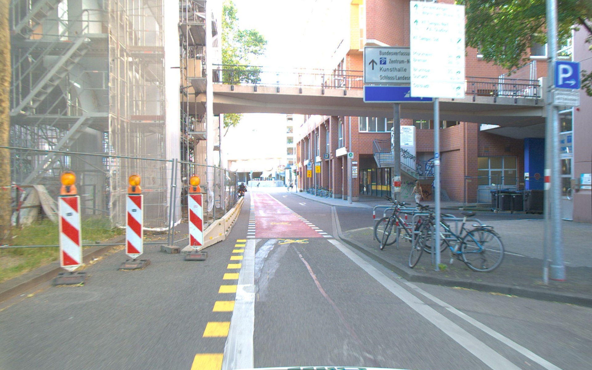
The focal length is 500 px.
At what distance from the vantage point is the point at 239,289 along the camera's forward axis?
7.38 metres

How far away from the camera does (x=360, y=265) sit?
9.61 m

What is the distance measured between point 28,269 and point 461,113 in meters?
21.6

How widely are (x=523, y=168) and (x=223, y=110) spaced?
21548mm

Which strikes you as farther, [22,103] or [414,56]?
[22,103]

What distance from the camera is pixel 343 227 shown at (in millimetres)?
17983

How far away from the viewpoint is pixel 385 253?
418 inches

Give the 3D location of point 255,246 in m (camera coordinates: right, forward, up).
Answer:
(-1.13, 12.34, -1.52)

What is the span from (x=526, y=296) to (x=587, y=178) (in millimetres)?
13222

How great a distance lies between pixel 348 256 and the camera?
10767mm

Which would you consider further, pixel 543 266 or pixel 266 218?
pixel 266 218

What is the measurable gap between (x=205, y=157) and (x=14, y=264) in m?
15.2

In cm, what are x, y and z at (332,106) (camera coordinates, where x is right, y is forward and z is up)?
(153, 2435, 353)

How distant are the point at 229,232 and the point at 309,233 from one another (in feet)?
9.29

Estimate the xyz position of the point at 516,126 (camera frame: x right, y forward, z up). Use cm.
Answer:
(1218, 2812, 298)

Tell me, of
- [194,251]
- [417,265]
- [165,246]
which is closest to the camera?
[417,265]

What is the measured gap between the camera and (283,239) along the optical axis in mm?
13965

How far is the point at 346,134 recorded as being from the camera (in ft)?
131

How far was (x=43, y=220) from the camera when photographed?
1333 cm

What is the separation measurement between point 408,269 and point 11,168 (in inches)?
313

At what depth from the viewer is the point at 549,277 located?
7.93 metres

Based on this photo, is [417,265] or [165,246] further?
[165,246]

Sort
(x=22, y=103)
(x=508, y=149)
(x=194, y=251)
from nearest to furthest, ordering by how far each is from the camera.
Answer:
(x=194, y=251)
(x=22, y=103)
(x=508, y=149)
